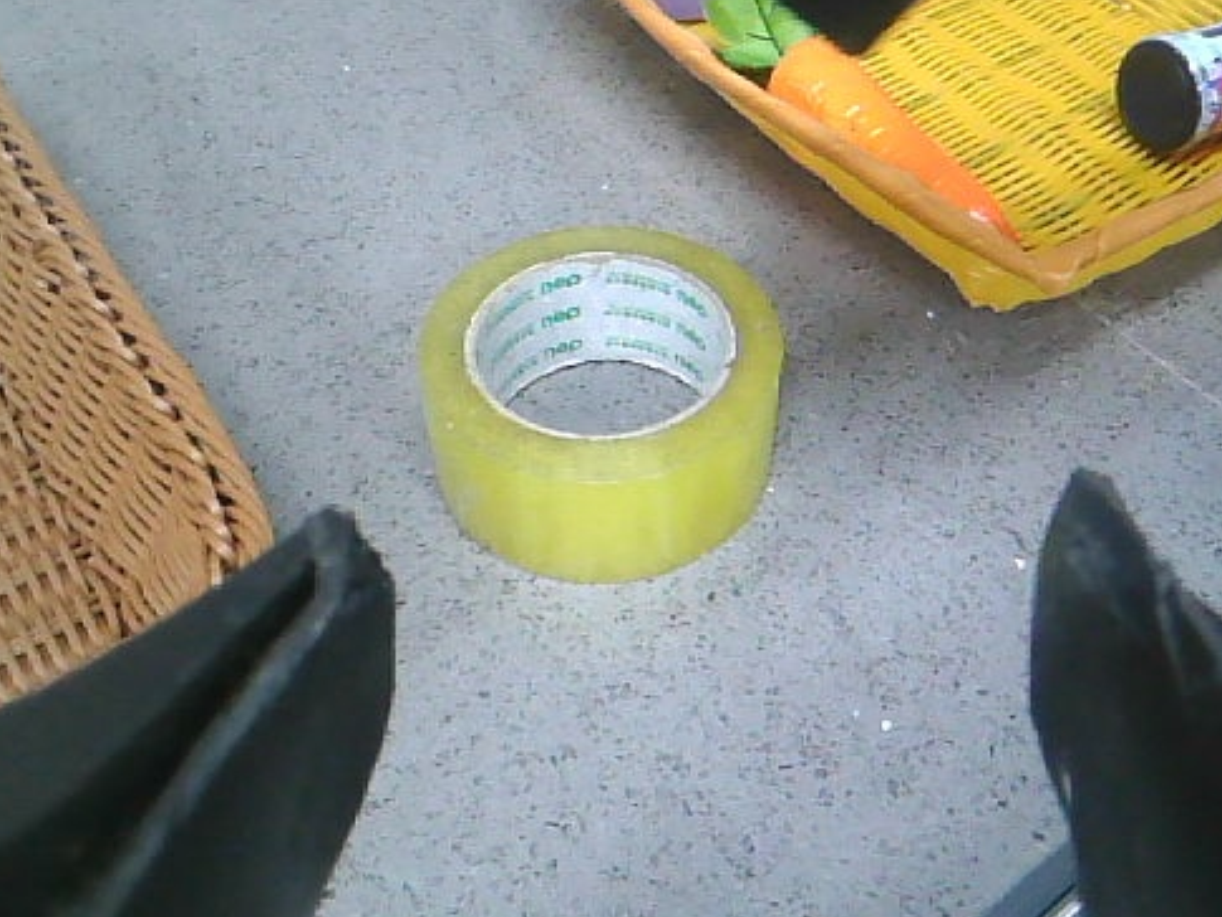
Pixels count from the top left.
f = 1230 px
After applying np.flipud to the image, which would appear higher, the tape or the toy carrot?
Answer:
the tape
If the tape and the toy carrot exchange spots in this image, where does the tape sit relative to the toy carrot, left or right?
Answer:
right
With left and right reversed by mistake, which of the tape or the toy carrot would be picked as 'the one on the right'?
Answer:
the tape
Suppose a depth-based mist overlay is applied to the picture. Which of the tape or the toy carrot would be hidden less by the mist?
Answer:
the tape
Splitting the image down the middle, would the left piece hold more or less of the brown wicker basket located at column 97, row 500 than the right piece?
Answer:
more
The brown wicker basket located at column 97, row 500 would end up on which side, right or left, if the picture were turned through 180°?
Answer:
right
